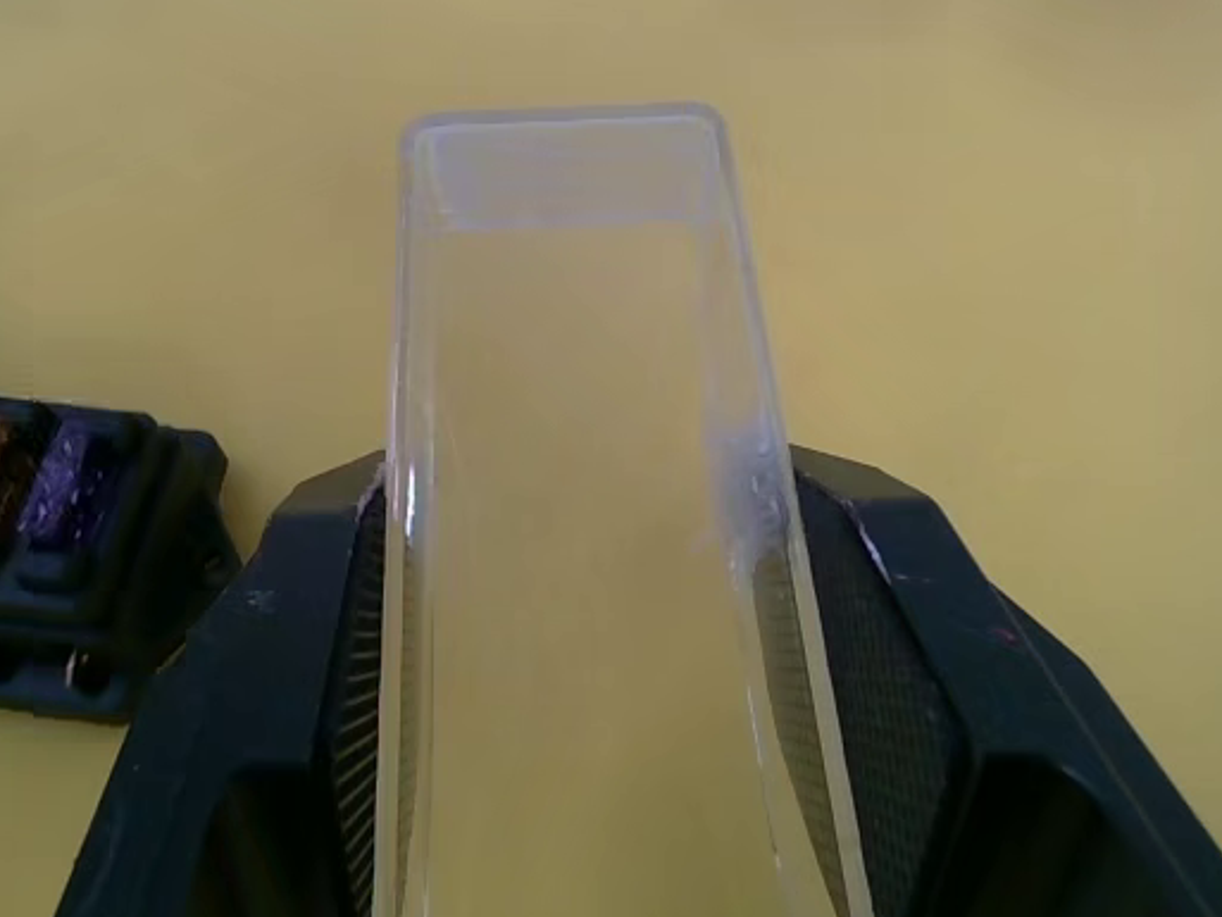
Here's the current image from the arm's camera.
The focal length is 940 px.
- I need the length of the purple fuse seen at (75,477). Measure in cm.
- 1.8 cm
- Depth estimate for the purple fuse seen at (75,477), please. Measure in cm.
- 13.6 cm
